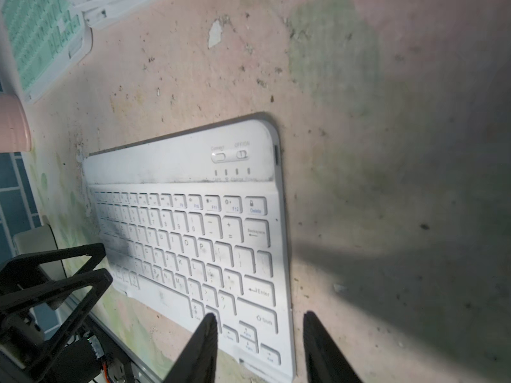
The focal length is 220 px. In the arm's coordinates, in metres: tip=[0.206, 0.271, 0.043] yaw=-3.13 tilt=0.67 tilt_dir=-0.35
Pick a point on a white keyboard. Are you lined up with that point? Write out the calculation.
White keyboard: at (193, 237)
Where the gripper would land if lowered straight down: (288, 286)
Gap right in the picture ≈ -0.078 m
Gap up in the picture ≈ 0.007 m
Picture right, in the arm's axes = (cos(yaw), sin(yaw)) = (cos(-3.13), sin(-3.13)) = (-1.000, -0.012)
Picture up, in the arm's axes = (-sin(yaw), cos(yaw)) = (0.012, -1.000)
Move = gap right * picture right + gap up * picture up = -0.078 * (-1.000, -0.012) + 0.007 * (0.012, -1.000) = (0.078, -0.006) m
Target = tip + move = (0.206, 0.271) + (0.078, -0.006) = (0.284, 0.265) m
Length of the move = sqrt(0.078^2 + (-0.006)^2) = 0.078 m
Lined up (within 0.02 m)? 0.078 >= 0.02, so no
